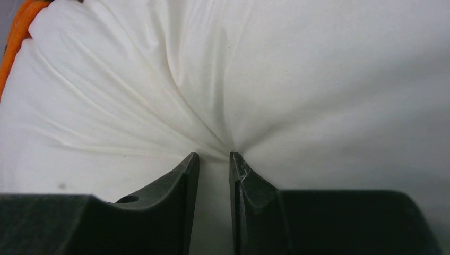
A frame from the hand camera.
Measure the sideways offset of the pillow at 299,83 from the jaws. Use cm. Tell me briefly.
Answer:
Roughly 5.0 cm to the right for the pillow at 299,83.
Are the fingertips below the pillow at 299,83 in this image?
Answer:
Yes.
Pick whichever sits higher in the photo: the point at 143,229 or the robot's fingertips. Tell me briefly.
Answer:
The robot's fingertips are higher in the photo.
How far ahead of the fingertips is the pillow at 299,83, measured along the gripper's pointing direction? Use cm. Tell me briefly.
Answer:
About 2.0 cm, forward only.
